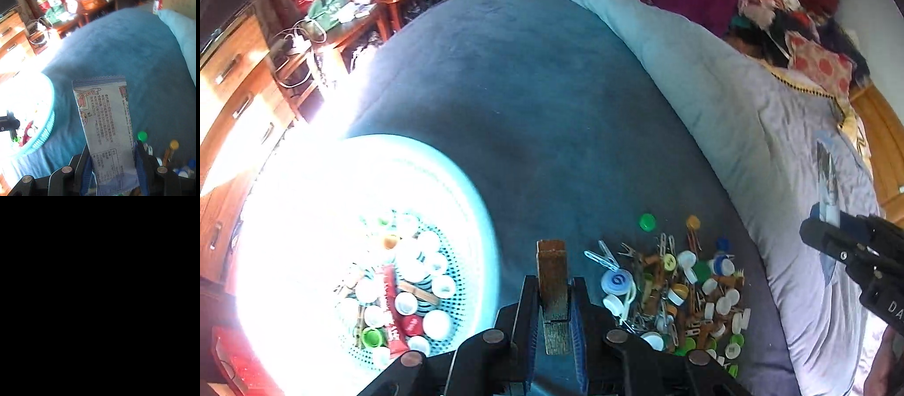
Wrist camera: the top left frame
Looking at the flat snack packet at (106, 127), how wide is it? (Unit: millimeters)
36 millimeters.

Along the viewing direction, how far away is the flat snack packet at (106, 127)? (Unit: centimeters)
10.0 centimeters.

